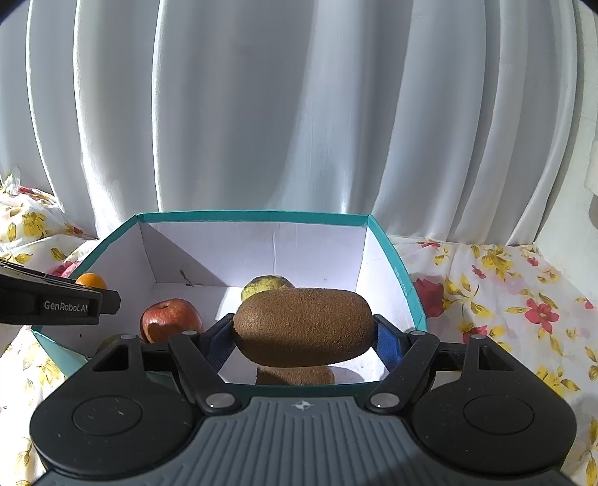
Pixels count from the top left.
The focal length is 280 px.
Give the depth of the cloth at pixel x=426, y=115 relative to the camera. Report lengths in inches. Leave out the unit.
13.0
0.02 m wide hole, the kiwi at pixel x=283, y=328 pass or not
no
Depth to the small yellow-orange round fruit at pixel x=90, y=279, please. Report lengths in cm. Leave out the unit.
16.2
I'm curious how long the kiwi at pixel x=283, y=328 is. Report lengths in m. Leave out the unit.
0.063
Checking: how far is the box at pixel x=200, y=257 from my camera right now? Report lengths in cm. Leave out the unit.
32.6
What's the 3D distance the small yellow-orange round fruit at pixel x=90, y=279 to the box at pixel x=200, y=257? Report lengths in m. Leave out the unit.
0.168
